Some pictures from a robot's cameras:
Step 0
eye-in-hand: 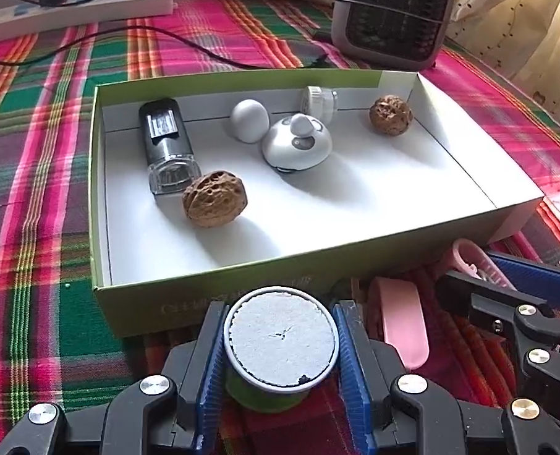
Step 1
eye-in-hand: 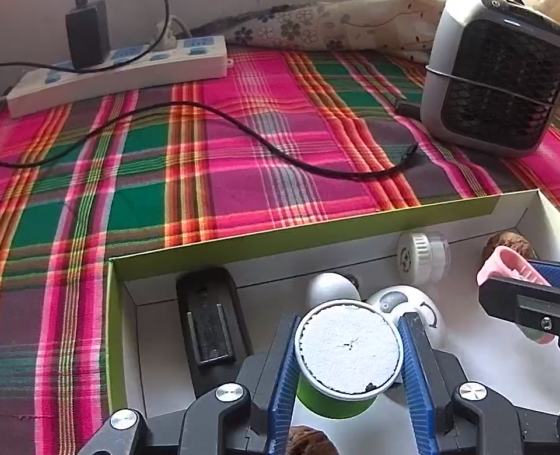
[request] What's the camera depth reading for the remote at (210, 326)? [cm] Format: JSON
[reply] {"answer_cm": 13.3}
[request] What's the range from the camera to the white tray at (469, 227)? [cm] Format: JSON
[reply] {"answer_cm": 18.3}
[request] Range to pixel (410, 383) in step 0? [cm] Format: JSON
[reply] {"answer_cm": 7.8}
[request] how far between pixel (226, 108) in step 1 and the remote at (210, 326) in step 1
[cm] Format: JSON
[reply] {"answer_cm": 21.3}
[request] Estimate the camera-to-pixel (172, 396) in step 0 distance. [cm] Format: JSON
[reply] {"answer_cm": 7.6}
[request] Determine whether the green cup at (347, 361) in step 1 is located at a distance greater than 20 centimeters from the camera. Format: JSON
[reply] {"answer": false}
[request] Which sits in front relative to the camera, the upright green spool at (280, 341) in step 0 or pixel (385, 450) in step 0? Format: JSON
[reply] {"answer": "pixel (385, 450) in step 0"}
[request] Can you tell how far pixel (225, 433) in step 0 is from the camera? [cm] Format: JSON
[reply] {"answer_cm": 12.2}
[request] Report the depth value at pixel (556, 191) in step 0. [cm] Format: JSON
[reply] {"answer_cm": 26.3}
